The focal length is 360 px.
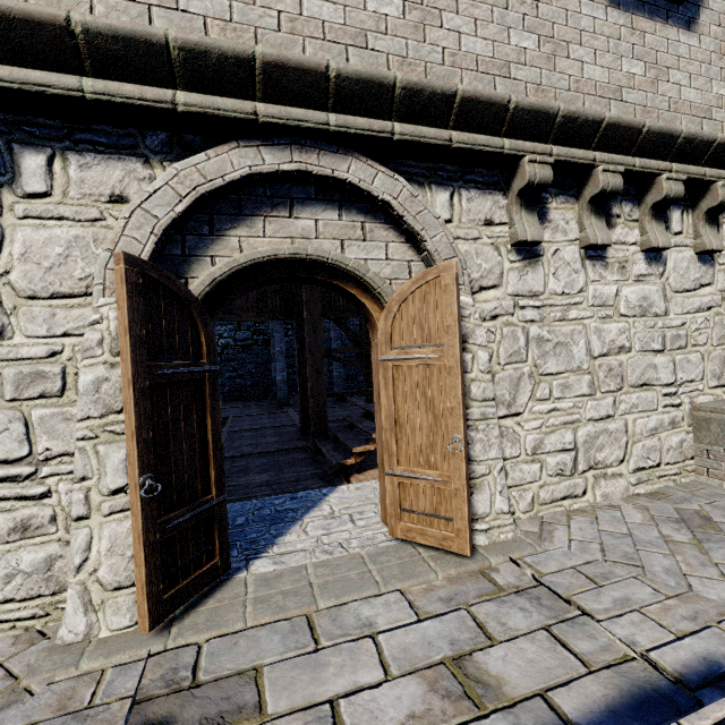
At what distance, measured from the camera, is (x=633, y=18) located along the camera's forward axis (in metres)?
4.10

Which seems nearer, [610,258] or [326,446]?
[610,258]

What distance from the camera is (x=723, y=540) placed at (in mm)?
3441

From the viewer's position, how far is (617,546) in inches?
135

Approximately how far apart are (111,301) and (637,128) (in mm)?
5613

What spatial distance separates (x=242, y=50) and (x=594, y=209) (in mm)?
3993

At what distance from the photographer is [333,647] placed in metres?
2.46

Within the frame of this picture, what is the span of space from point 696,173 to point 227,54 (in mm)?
5468

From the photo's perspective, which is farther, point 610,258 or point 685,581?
point 610,258

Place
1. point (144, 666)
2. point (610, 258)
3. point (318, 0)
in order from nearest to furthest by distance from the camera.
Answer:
1. point (144, 666)
2. point (318, 0)
3. point (610, 258)

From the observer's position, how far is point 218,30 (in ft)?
9.23

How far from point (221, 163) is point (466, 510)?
3.65m

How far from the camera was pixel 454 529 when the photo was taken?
3295 mm

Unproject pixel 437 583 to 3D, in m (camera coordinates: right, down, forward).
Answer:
(0.64, 1.89, 3.10)

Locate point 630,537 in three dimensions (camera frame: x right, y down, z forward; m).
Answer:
(2.65, 1.73, 3.59)

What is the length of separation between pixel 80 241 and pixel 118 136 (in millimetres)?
917

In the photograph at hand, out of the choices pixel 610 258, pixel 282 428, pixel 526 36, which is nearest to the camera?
pixel 526 36

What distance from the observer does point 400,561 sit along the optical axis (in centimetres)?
337

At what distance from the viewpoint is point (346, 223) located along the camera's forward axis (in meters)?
3.59

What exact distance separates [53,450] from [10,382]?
60 cm

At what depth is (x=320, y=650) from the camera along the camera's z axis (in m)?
2.44

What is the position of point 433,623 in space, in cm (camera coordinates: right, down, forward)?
(51, 189, 262)

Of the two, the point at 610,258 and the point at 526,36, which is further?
the point at 610,258
